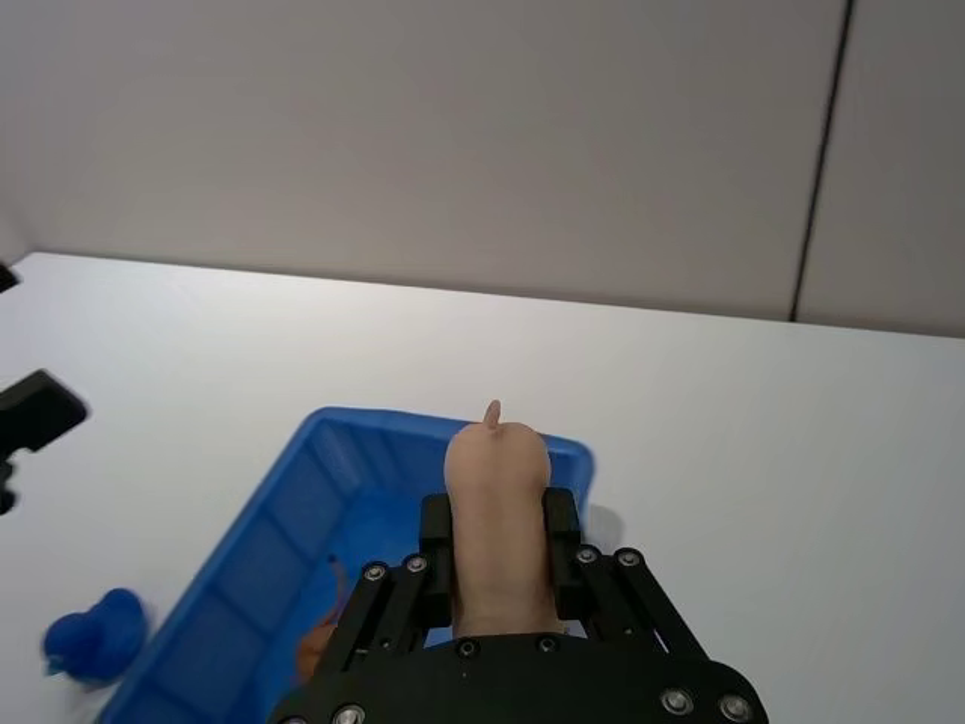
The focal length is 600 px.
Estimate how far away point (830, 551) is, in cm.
31.1
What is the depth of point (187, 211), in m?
0.65
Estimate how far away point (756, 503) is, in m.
0.34
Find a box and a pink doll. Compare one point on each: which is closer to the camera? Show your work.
Box: at (364, 451), depth ≈ 36.7 cm
Pink doll: at (496, 513), depth ≈ 15.4 cm
Depths: 15.4 < 36.7
Answer: pink doll
